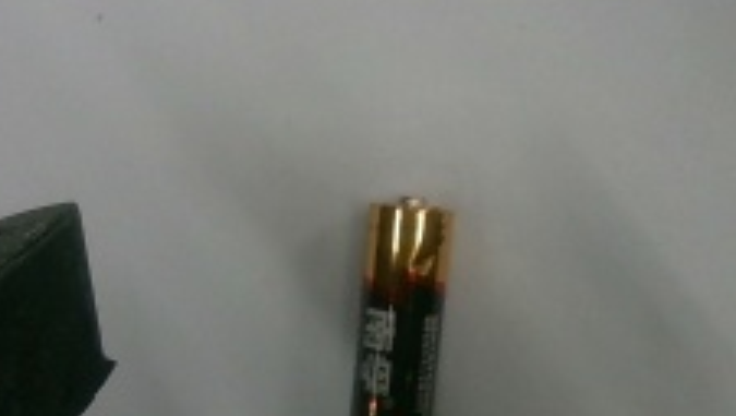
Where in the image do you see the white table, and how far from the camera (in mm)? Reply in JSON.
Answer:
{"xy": [603, 31], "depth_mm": 124}

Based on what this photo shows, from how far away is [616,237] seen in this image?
125 mm

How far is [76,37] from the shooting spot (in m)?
0.13

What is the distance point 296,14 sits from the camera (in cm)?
12.6

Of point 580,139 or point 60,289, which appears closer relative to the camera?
point 60,289

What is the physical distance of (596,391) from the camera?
0.412 ft

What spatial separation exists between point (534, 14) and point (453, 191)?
1.33 inches

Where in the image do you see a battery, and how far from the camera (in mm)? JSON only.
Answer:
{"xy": [397, 352], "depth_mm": 115}

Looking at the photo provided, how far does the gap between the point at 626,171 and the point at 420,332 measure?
4.7cm

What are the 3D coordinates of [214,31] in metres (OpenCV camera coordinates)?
(-0.027, -0.031, 0.126)

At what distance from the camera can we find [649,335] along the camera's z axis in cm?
12.5

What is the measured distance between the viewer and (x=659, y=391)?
125 millimetres

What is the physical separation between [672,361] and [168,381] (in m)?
0.09

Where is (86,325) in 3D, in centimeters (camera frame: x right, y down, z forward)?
(-3.6, 1.5, 9.0)

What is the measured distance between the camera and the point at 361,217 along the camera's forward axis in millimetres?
126

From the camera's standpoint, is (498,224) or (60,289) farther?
(498,224)

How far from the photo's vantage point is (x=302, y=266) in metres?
0.13

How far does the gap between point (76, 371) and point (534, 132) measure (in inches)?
3.24
